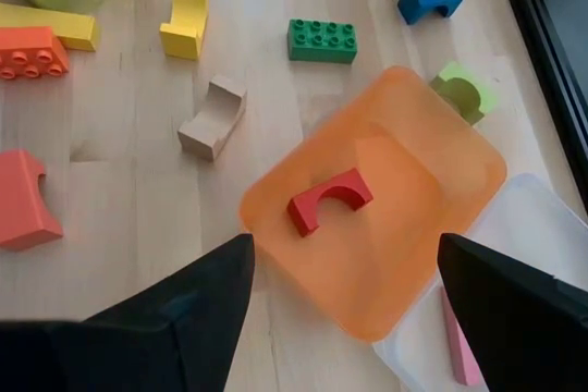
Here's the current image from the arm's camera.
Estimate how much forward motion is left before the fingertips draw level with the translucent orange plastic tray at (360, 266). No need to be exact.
16 cm
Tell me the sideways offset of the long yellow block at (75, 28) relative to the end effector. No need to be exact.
21 cm left
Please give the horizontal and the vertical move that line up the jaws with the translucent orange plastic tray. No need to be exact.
3 cm right and 10 cm down
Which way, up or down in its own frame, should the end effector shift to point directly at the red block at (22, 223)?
down
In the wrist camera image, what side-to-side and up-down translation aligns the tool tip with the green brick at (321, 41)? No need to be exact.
0 cm left and 7 cm up
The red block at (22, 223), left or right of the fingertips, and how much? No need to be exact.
20 cm left
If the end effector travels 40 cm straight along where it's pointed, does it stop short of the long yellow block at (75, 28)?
no
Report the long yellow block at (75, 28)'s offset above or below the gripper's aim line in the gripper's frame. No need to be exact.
8 cm up
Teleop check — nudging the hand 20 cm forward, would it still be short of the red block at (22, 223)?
no
